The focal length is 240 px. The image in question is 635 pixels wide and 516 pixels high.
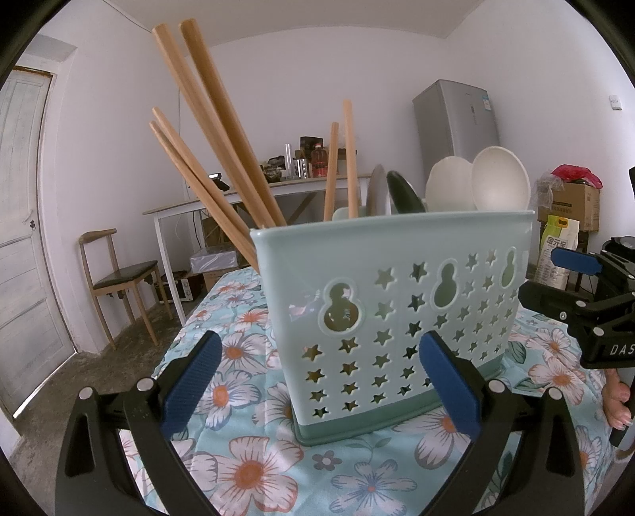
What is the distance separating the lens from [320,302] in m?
0.105

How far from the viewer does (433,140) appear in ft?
5.908

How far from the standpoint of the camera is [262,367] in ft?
0.682

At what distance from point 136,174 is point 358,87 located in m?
2.170

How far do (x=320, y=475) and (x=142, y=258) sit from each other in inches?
78.07

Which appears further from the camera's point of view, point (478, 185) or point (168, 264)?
point (168, 264)

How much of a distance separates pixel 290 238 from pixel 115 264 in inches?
67.47

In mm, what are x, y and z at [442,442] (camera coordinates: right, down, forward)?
(79, 110, 110)

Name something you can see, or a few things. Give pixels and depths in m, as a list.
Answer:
- wooden chopsticks (214,131): 0.068 m

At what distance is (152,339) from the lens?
3.677 feet

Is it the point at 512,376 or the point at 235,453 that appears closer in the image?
the point at 235,453

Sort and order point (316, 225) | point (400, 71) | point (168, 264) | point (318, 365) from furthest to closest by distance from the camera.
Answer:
point (400, 71), point (168, 264), point (318, 365), point (316, 225)

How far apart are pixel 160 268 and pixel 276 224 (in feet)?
6.873

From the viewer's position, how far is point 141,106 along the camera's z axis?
1331mm

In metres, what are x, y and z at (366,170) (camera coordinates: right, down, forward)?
(0.453, -0.919, 2.132)

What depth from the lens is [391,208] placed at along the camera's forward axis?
0.381ft

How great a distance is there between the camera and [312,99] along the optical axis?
1.949 meters

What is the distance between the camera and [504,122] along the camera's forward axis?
4.684ft
